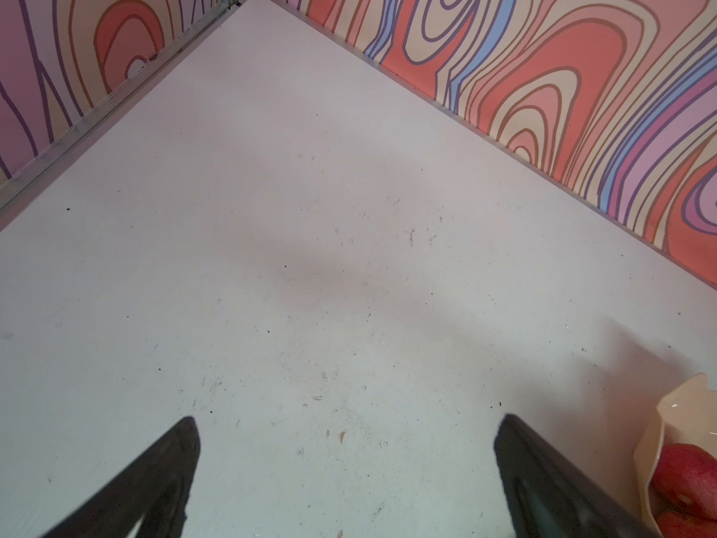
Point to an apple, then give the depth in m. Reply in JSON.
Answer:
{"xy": [691, 480], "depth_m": 0.300}

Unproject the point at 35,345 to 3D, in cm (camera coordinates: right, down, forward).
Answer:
(-22.8, 5.0, 20.2)

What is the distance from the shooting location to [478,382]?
0.312m

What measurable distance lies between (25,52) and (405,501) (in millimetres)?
471

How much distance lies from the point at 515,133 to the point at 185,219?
0.467 meters

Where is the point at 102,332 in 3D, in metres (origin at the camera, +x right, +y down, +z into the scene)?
(-0.193, 0.045, 0.218)

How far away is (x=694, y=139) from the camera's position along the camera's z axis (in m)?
0.399

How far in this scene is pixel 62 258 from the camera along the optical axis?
224mm

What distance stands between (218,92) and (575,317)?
0.489 meters

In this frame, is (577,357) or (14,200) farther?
(577,357)

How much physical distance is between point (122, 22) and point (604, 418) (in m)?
0.658

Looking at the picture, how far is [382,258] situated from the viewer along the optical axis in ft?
1.054

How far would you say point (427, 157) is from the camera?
0.393 meters

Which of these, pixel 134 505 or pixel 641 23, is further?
pixel 641 23

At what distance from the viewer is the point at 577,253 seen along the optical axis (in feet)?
1.408

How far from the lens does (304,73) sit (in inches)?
14.58

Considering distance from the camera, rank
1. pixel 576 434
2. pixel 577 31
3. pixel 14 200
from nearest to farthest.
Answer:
pixel 14 200 → pixel 576 434 → pixel 577 31

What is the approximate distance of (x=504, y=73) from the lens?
1.341 feet
